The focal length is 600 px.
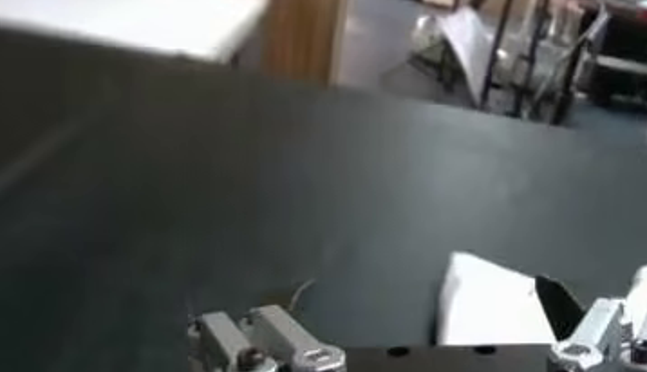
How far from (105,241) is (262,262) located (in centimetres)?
8.2

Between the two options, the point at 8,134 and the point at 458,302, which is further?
the point at 8,134

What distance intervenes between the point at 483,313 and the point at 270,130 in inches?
9.99

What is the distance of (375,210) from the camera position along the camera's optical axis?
15.72 inches

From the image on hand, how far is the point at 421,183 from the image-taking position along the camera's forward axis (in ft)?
1.456

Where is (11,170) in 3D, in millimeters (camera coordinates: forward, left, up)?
(382, 184, 10)

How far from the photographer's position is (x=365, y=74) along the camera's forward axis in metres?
3.437

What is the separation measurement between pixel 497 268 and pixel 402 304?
61 mm

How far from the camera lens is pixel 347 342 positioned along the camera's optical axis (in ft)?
0.945

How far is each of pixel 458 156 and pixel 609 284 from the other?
0.179m

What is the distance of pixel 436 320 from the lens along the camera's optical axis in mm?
309

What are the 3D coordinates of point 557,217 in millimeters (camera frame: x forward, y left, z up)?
(424, -174, -24)

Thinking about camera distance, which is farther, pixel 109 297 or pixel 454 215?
pixel 454 215

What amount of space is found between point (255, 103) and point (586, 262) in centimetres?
30.7

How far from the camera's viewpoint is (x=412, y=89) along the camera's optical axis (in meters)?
3.300

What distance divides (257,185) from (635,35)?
3949 mm

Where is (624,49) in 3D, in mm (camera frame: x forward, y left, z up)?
(3673, -2002, 903)

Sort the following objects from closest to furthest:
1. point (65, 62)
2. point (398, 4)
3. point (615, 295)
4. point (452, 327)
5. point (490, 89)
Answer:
1. point (452, 327)
2. point (615, 295)
3. point (65, 62)
4. point (490, 89)
5. point (398, 4)

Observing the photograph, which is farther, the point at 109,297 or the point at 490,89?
the point at 490,89

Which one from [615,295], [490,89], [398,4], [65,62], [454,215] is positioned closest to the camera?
[615,295]

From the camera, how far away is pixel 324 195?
0.408 metres

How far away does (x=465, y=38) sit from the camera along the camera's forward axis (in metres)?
3.206

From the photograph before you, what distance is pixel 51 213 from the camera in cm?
34.8
